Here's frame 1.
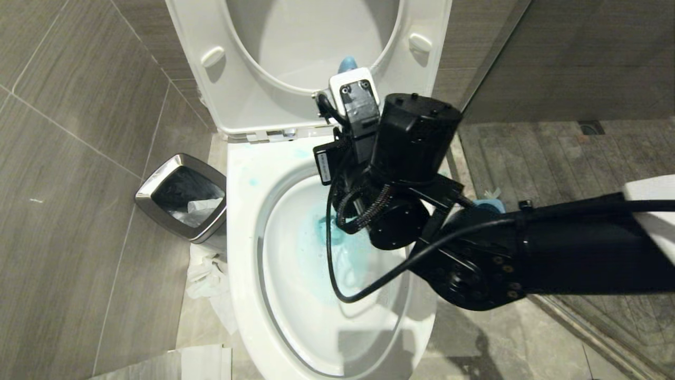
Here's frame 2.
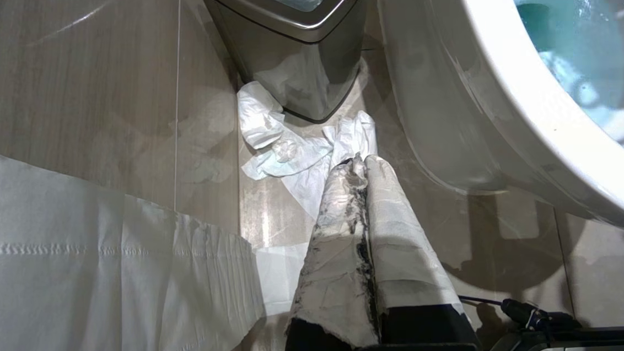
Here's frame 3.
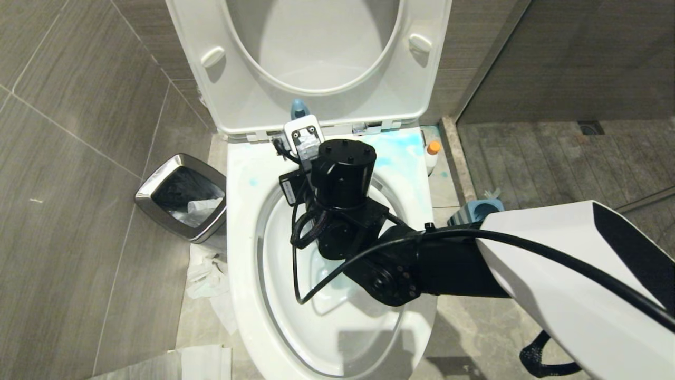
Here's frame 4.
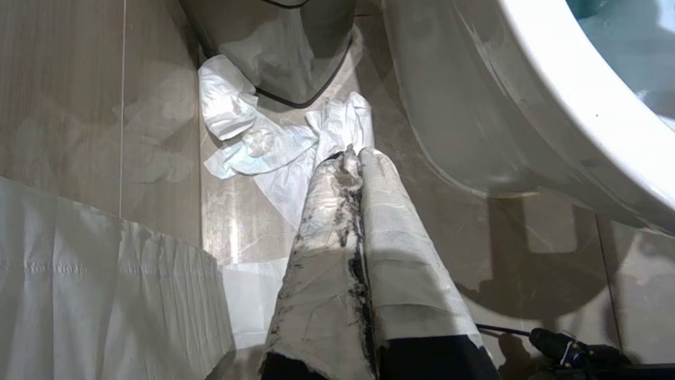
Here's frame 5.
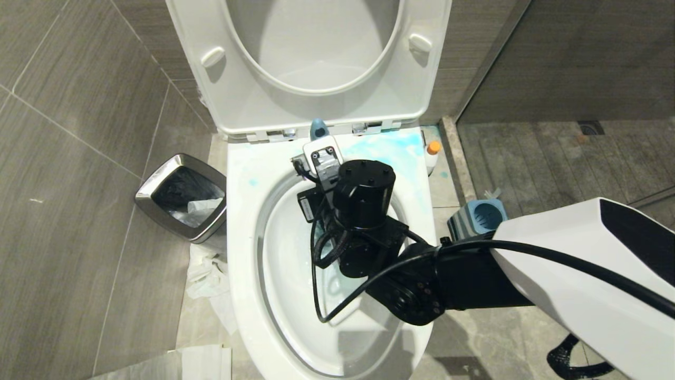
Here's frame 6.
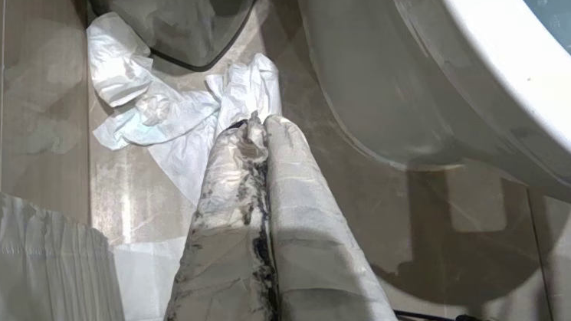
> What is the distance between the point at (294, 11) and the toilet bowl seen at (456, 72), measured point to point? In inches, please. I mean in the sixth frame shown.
Estimated: 19.2 inches.
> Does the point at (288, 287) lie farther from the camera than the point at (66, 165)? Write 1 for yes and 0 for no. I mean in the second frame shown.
1
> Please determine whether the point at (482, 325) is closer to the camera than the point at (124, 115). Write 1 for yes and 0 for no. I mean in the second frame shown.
0
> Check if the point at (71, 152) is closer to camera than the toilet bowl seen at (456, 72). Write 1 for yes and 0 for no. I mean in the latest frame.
0
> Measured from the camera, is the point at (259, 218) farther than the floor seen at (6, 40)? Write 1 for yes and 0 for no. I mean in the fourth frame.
1
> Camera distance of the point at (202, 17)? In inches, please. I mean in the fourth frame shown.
About 23.3 inches.
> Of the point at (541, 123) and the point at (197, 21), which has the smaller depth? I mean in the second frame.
The point at (541, 123) is the nearer one.
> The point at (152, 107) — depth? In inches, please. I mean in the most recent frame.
It's about 27.6 inches away.
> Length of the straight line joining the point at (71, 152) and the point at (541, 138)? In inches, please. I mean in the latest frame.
Around 20.0 inches, point to point.
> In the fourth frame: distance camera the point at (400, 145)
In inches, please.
It's about 28.6 inches away.
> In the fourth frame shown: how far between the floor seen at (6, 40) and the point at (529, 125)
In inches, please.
Approximately 14.0 inches.
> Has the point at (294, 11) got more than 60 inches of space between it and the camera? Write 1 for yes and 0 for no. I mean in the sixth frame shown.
0
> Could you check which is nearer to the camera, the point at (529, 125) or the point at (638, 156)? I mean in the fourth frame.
the point at (638, 156)
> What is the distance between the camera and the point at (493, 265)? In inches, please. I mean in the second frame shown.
Roughly 25.3 inches from the viewpoint.
